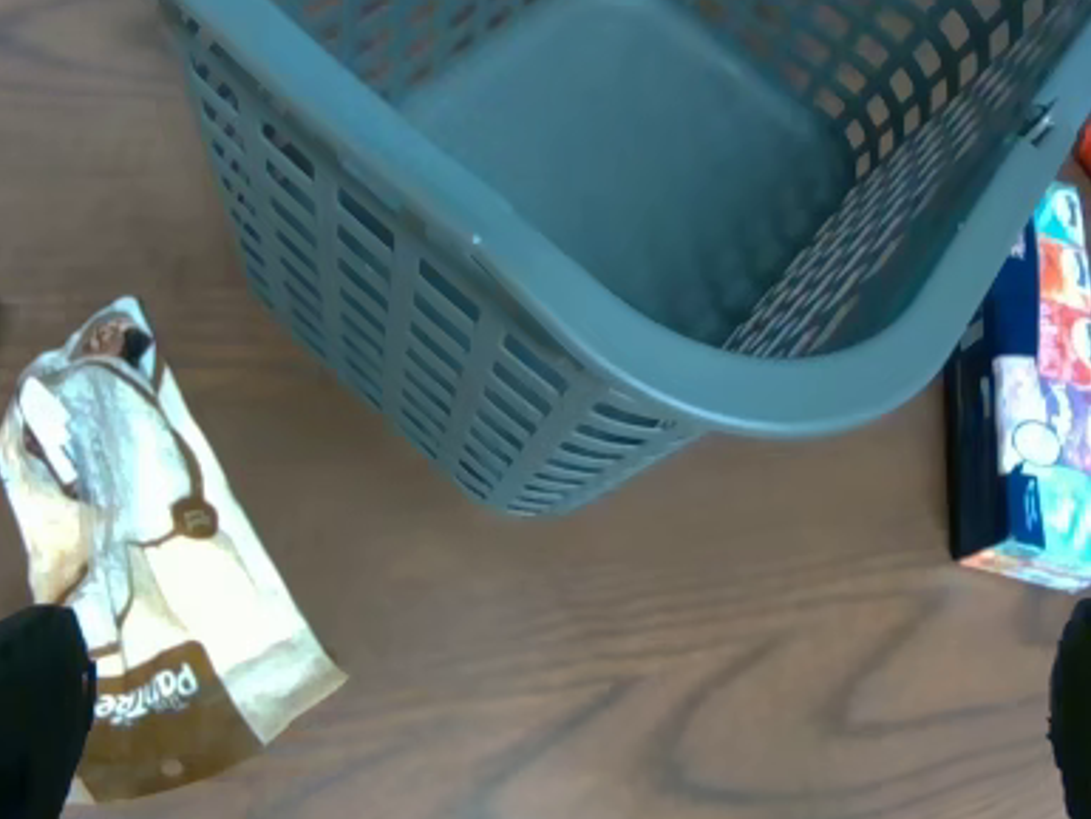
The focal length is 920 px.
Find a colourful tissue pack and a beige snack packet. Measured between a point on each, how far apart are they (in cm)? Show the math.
Colourful tissue pack: pixel (1038, 522), depth: about 48.4 cm
Beige snack packet: pixel (143, 548), depth: about 41.3 cm
Difference in the image plane: about 44.4 cm
Depth difference = 48.4 - 41.3 = 7.1 cm
Distance = sqrt(difference in the image plane^2 + depth difference^2) = sqrt(44.4^2 + 7.1^2) = 45.0 cm
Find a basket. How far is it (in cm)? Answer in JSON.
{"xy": [647, 80], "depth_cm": 60.2}
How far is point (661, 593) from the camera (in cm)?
47.6
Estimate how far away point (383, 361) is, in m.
0.380
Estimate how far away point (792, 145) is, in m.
0.605
